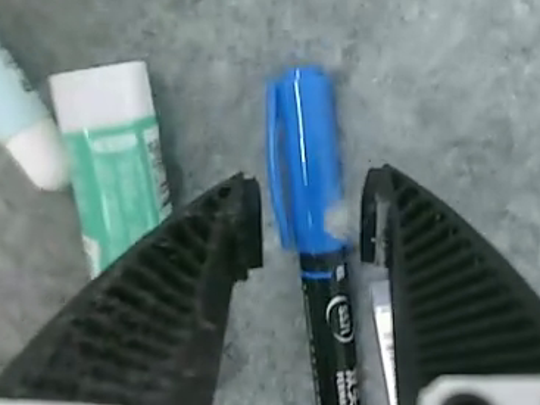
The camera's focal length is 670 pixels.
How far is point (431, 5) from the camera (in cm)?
15.0
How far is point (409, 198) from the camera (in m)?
0.122
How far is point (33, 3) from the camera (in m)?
0.150
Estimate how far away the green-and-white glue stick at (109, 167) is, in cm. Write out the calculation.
Real size ≈ 1.8 cm
Opposite edges: (70, 176), (160, 156)
Size in pixels = √((160 − 70)² + (176 − 156)²) = 92 px
Distance from the camera = focal length × real size ÷ size in pixels = 670 × 1.8 ÷ 92 = 13.1 cm
